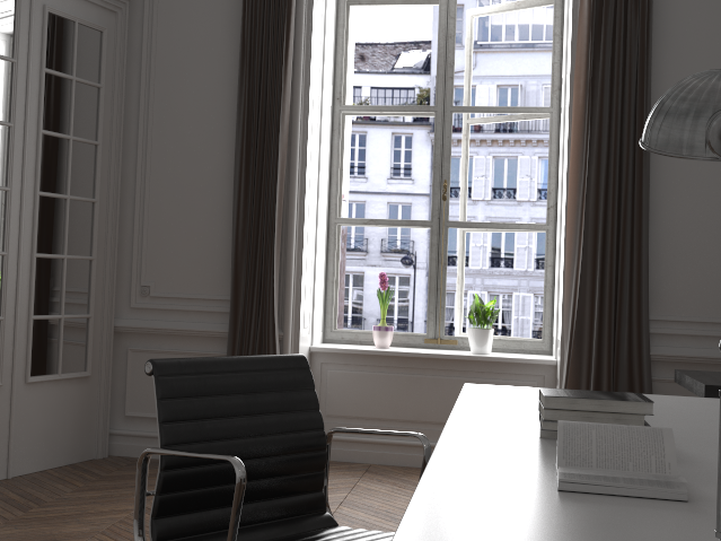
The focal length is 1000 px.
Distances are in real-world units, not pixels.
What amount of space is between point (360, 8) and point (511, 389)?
641 centimetres

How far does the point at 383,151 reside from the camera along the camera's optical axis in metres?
9.29

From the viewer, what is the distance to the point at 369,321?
928cm

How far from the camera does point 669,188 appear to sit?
5519 mm

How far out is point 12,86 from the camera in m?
5.08

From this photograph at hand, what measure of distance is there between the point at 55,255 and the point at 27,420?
90 centimetres

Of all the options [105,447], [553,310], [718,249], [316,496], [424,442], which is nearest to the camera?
[424,442]

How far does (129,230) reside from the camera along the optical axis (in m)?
5.97

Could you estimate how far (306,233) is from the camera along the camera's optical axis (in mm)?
5874

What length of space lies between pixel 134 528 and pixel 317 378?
4.02 meters

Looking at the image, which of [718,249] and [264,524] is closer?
[264,524]

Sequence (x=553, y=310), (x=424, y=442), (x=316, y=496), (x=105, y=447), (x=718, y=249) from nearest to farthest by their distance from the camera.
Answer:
(x=424, y=442) < (x=316, y=496) < (x=718, y=249) < (x=105, y=447) < (x=553, y=310)

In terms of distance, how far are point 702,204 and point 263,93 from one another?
2530mm

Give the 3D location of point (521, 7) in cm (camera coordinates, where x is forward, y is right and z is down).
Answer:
(658, 106, -173)

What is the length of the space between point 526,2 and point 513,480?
518cm

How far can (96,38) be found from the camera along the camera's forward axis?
5676mm

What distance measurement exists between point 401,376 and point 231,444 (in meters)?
3.83

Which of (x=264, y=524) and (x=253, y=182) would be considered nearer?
(x=264, y=524)

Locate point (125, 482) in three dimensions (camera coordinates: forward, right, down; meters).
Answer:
(5.21, -1.23, 1.11)

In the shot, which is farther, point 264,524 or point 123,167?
point 123,167

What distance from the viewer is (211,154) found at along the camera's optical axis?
5905 mm

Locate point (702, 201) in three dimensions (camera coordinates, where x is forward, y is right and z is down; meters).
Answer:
(5.49, 1.86, -0.38)

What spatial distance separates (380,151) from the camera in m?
9.29
